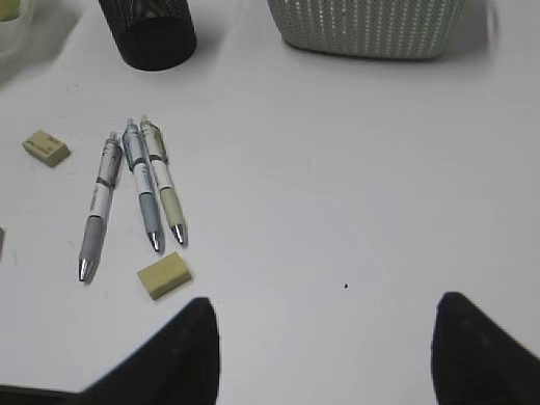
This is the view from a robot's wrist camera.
Operator: Is the pen holder at [153, 30] positioned to the left or right of the gripper in this frame?
Robot: left
Operator: I'd like to know the vertical offset, gripper frame, from my fingers' line to the basket at [360, 28]. (in metres)
Robot: up by 0.048
Operator: Which way is the basket at [360, 28] from the fingertips, left or right, and how far? (in metres)
Robot: right by 0.036
Operator: From what the wrist cam shows, up or down to be dead-on the pen holder at [153, 30]?
Robot: up
Operator: How far does the hand have to reach forward to get level with the pen holder at [153, 30]? (in metres) Leave out the unit.
Robot: 0.385
Operator: The basket at [360, 28]: how far in front of the fingers, along the direction the hand points? (in metres) Leave out the unit.
Robot: 0.387
